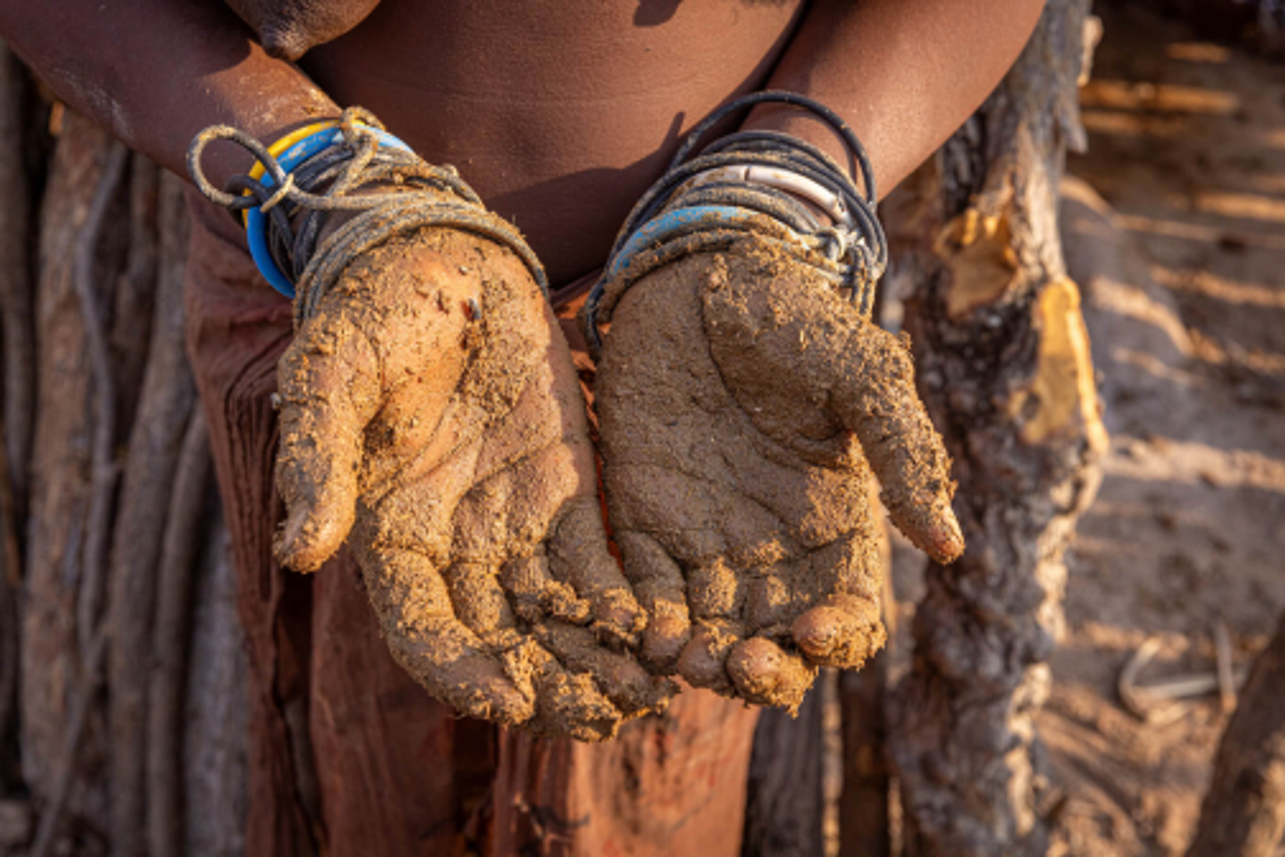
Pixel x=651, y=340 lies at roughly 47.7 centimetres from the camera.
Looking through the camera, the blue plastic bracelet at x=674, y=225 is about 47.9 centimetres away.
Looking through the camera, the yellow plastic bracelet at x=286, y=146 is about 48.0 centimetres away.
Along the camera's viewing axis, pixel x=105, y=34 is 48.9 centimetres out.
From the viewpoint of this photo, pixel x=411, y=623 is 42.6 centimetres away.
